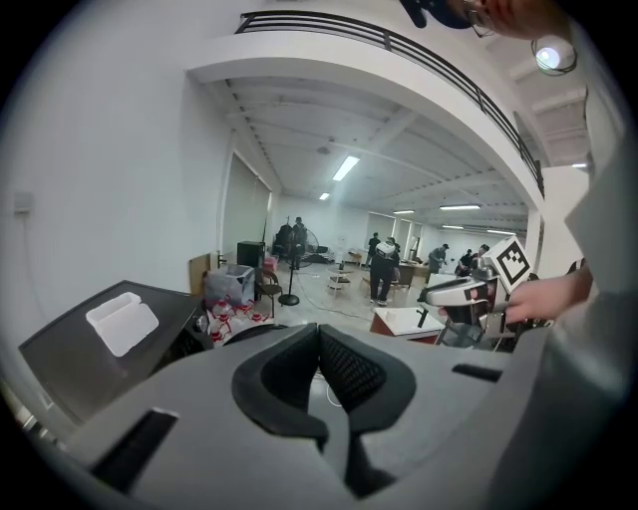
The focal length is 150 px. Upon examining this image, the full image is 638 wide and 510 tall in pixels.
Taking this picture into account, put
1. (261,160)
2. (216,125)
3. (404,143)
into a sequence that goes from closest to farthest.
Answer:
(216,125), (404,143), (261,160)

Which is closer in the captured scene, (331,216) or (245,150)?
(245,150)

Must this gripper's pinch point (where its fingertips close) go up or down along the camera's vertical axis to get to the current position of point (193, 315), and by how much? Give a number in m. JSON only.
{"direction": "down", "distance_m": 0.186}

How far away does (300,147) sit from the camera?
8.474 ft

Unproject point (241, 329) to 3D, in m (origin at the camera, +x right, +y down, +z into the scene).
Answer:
(-0.650, 0.694, 1.157)

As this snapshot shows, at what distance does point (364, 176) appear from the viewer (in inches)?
140.84

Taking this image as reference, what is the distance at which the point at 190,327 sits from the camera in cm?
40.6

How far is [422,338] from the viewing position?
119.2cm

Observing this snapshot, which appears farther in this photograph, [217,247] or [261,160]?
[261,160]

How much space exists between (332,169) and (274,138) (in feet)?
5.44

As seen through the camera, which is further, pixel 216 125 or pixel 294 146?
pixel 294 146

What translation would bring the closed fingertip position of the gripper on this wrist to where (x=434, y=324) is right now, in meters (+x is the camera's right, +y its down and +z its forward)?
(1.186, 0.691, 1.082)

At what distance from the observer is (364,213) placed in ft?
18.52

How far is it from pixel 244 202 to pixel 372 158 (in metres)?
2.90

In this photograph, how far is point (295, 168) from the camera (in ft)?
12.30

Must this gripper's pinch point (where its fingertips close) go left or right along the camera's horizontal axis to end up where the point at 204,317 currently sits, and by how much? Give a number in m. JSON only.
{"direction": "left", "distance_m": 0.471}

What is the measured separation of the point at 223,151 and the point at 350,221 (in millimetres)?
4839

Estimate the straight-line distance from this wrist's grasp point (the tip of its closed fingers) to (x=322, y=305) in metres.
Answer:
3.15

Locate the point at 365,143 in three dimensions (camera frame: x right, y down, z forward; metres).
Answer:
(0.814, -1.753, 2.089)

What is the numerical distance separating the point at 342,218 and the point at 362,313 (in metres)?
3.83

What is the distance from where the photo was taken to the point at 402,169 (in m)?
2.69

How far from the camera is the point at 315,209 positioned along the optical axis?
19.033 ft

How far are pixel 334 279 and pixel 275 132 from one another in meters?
3.27

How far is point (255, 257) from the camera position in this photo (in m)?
2.62

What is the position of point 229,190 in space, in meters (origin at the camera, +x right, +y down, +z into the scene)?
(-1.544, -1.082, 2.386)

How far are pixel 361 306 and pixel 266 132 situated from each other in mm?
3904

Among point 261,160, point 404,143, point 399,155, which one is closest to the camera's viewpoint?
point 404,143
